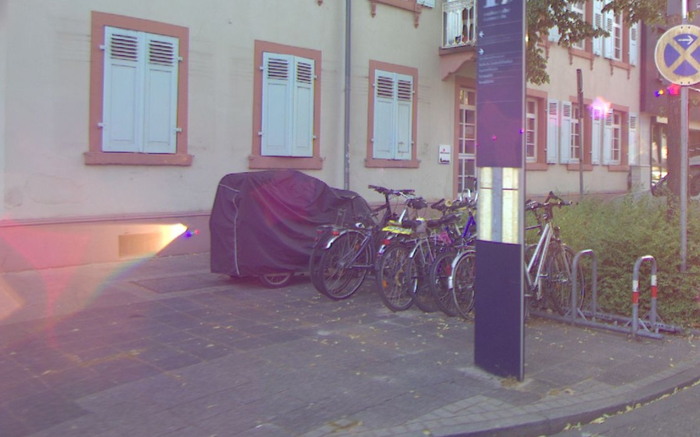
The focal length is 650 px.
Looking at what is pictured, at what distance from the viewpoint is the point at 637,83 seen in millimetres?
20137

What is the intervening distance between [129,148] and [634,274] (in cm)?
670

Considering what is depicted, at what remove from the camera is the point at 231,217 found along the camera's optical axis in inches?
284

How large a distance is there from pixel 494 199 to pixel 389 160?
8322mm

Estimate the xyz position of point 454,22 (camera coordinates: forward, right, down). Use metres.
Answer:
(13.59, 2.24, -4.05)

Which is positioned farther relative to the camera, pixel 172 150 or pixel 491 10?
pixel 172 150

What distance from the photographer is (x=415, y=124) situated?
13117 mm

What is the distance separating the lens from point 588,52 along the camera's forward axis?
1771 cm

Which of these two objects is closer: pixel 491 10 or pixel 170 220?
pixel 491 10

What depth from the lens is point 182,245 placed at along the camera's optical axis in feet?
32.5

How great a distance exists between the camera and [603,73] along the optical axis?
731 inches

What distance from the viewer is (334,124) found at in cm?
1172

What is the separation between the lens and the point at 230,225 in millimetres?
7208

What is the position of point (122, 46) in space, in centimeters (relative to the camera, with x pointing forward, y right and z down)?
(905, -305, -225)

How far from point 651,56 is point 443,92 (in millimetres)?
7560

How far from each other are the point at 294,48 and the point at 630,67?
43.8ft

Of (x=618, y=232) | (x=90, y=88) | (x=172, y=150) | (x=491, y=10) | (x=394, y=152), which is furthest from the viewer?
(x=394, y=152)

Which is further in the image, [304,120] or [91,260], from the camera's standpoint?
[304,120]

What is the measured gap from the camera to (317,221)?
707 centimetres

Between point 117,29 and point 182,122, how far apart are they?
1506 millimetres

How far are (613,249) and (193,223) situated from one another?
599 centimetres

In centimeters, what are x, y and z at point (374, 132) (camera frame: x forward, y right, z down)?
(1236, 48, -157)

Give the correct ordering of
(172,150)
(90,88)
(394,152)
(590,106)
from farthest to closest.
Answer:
(590,106) → (394,152) → (172,150) → (90,88)
